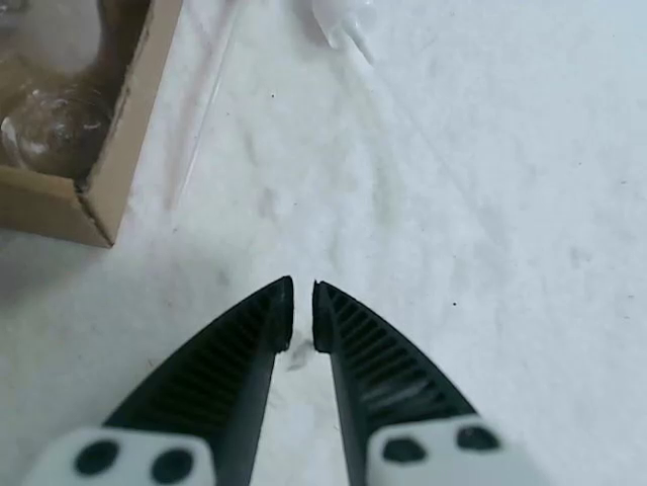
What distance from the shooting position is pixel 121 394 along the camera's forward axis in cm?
16.7

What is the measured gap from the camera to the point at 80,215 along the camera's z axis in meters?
0.13

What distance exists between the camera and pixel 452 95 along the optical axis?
250mm

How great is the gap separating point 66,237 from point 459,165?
18.3cm

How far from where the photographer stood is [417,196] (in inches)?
8.89

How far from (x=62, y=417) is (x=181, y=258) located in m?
0.07

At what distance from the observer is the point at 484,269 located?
227mm

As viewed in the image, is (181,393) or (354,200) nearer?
(181,393)

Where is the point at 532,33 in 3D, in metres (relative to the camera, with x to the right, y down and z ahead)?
(0.123, -0.129, 0.281)

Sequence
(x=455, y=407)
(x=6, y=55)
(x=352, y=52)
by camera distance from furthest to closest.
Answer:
(x=352, y=52)
(x=6, y=55)
(x=455, y=407)

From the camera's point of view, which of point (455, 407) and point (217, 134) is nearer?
point (455, 407)

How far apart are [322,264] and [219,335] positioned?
0.09 metres

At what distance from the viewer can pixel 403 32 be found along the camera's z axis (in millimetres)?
252

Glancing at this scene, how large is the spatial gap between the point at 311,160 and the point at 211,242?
61mm

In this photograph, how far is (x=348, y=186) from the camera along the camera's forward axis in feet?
0.71

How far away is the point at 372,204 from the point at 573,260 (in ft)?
0.38

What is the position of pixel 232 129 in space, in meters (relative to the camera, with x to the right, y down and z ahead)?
(-0.046, -0.052, 0.207)

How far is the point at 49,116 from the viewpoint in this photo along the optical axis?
0.586 ft

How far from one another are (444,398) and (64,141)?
0.17 metres

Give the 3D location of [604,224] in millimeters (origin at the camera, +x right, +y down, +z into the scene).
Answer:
(152, -11, 257)

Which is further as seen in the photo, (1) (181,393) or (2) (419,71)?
(2) (419,71)

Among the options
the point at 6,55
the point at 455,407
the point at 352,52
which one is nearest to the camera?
the point at 455,407

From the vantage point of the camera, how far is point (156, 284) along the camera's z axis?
181 mm
